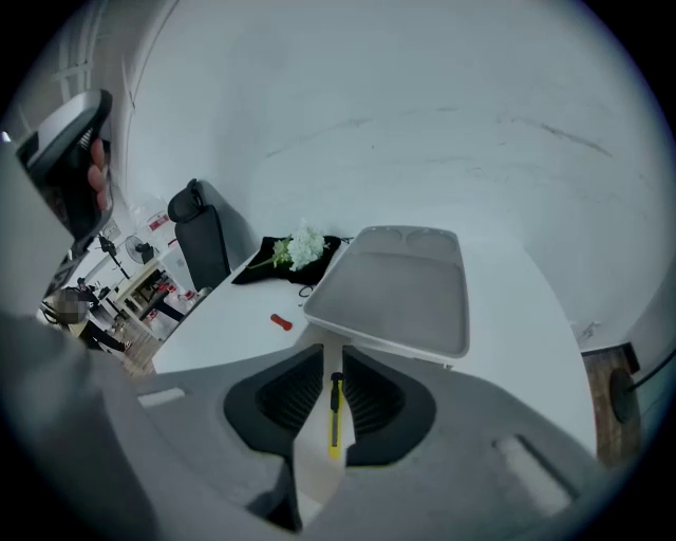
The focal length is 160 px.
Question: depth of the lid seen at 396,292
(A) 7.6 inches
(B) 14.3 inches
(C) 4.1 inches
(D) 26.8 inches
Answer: A

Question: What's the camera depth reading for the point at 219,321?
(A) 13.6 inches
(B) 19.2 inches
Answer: A

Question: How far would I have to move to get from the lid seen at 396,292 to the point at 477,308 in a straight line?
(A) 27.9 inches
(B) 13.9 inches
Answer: B

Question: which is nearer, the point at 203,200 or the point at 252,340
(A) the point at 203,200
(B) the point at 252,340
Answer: B

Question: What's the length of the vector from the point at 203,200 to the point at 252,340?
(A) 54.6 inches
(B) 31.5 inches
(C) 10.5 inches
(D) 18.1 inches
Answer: B

